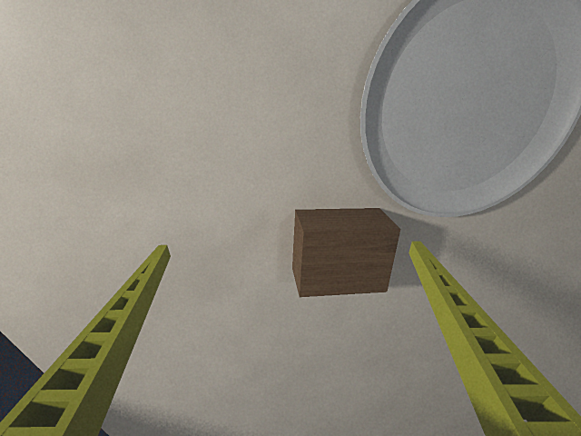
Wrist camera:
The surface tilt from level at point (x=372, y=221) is 90 deg.
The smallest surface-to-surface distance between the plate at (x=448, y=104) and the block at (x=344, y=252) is 1.4 cm.
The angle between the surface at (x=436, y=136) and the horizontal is 0 deg.
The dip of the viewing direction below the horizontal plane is 63 deg.
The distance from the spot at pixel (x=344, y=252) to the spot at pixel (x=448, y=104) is 15.2 cm.
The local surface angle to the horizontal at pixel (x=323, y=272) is 0 deg.
